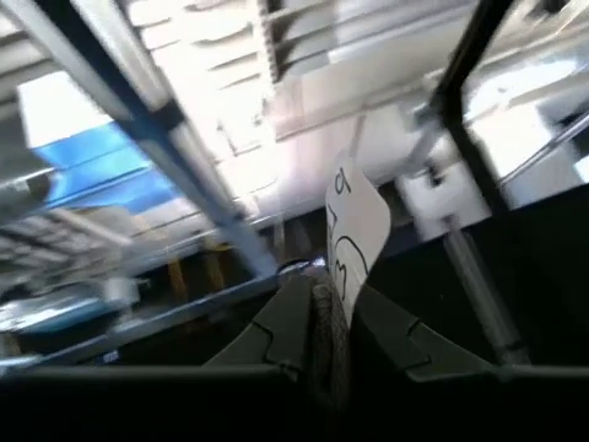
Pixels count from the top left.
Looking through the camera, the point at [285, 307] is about 8.0 centimetres away.
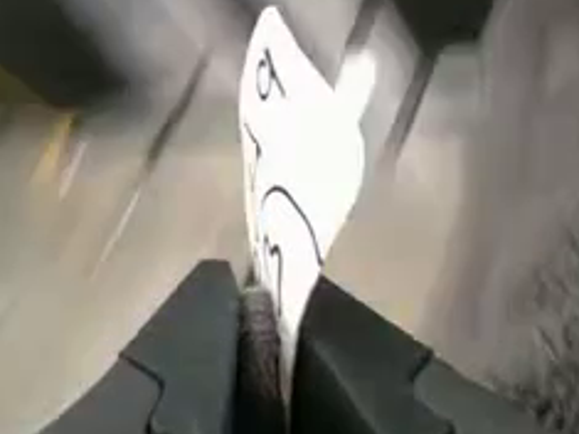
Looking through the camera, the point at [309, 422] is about 8.3 centimetres away.
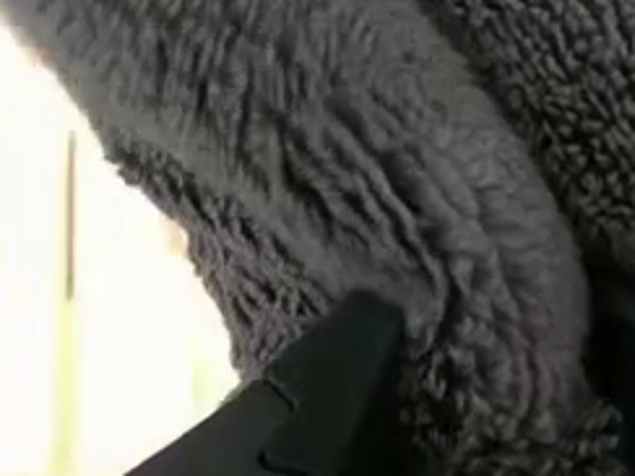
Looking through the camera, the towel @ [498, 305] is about 9.0 centimetres away.
